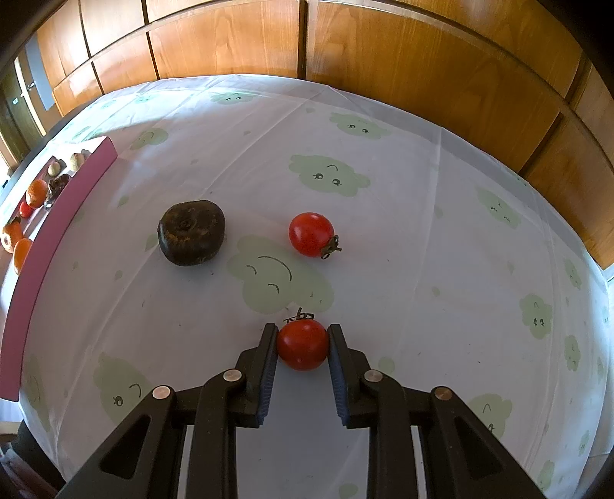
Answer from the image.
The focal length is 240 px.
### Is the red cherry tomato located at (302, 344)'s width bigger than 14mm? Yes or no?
yes

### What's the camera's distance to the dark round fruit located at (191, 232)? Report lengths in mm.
approx. 123mm

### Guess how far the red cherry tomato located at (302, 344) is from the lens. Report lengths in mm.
approx. 103mm

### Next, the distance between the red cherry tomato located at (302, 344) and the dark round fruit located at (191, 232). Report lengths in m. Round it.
approx. 0.09m

